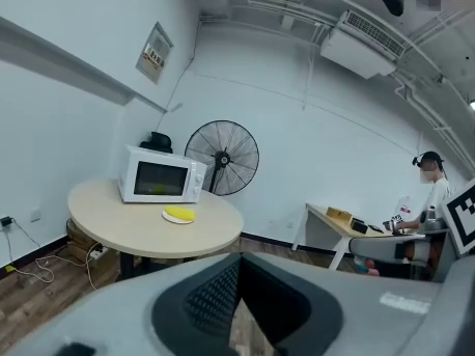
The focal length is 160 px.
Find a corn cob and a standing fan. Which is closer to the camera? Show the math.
Corn cob: pixel (178, 212), depth ~ 71.6 cm
Standing fan: pixel (230, 160), depth ~ 165.8 cm
Compare the depths: 71.6 < 165.8
Answer: corn cob
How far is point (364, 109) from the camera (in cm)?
196.8
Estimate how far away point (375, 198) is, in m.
2.100
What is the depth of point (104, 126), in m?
1.183
